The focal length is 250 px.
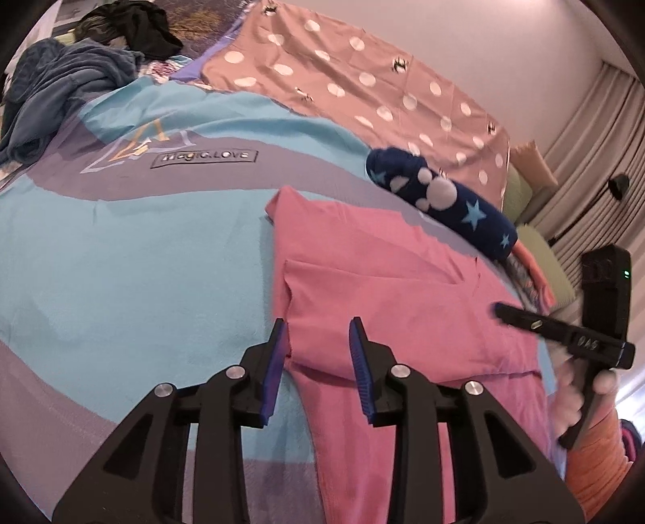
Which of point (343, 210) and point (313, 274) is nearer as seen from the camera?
point (313, 274)

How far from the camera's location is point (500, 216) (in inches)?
15.71

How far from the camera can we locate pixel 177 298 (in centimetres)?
16.1

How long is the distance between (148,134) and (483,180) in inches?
49.99

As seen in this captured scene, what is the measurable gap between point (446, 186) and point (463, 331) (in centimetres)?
29.1

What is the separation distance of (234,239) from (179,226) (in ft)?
0.221

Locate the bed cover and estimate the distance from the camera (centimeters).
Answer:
(120,241), 20.3 centimeters

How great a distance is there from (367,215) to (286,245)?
0.128 metres

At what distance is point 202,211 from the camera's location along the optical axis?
0.766 feet

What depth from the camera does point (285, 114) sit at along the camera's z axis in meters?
0.466

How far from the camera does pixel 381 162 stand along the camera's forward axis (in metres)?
0.422

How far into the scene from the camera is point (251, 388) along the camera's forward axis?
73mm

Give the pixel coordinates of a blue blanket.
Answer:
(60, 88)

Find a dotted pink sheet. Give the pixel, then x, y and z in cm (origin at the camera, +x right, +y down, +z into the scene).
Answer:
(363, 81), at (16.7, -68.9, 75.1)

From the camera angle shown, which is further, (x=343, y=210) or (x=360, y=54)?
(x=360, y=54)

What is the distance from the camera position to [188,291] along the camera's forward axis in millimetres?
166

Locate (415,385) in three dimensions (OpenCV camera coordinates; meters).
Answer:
(0.031, 0.040, 0.068)

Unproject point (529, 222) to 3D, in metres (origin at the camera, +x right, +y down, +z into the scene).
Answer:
(1.403, -0.265, 1.197)

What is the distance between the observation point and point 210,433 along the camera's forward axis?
4.9 cm

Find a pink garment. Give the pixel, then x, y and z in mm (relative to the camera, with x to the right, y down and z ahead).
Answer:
[386, 282], at (59, 18, 212)

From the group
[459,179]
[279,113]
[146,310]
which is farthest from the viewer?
[459,179]
